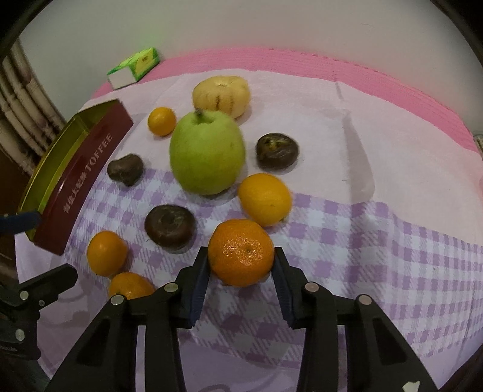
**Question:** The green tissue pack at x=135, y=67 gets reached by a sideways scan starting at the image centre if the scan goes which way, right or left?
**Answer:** Left.

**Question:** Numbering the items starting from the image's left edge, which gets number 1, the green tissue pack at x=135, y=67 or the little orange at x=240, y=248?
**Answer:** The green tissue pack.

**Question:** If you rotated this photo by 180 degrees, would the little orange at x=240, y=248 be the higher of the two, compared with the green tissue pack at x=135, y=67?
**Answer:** Yes.

